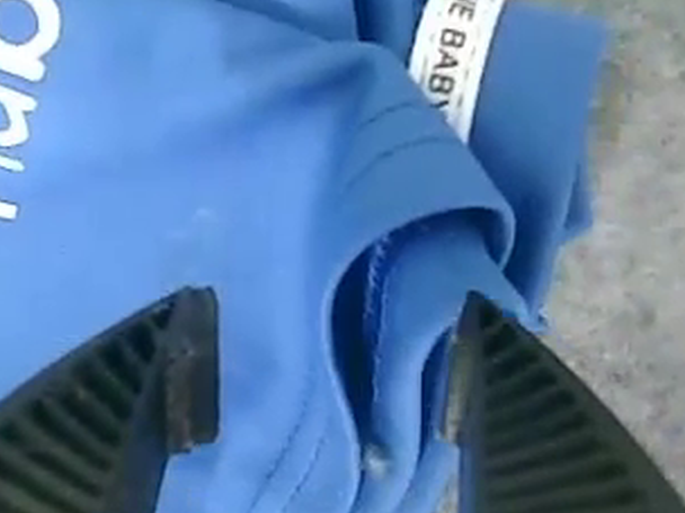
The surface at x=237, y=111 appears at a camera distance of 14.8 cm.
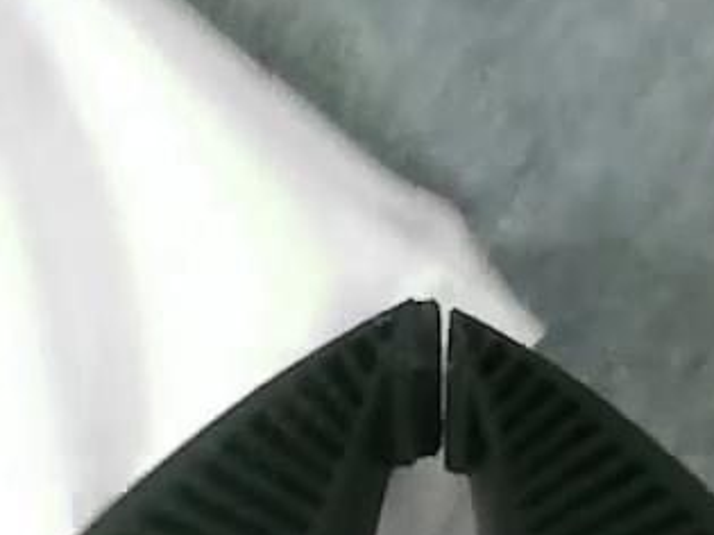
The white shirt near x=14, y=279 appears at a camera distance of 15.4 cm.
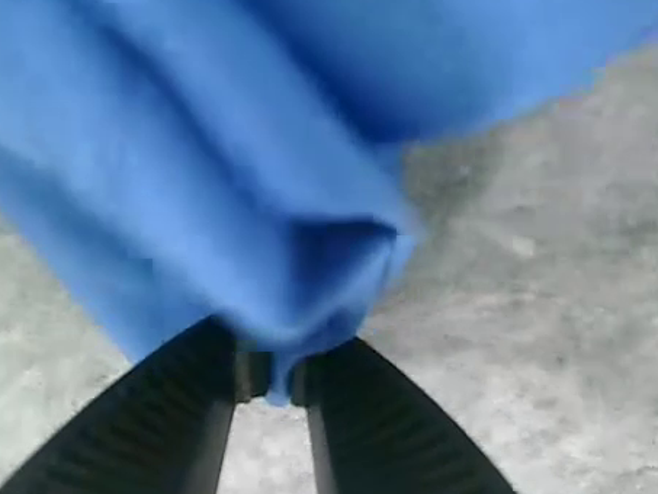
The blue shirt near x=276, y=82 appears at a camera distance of 8.3 cm.
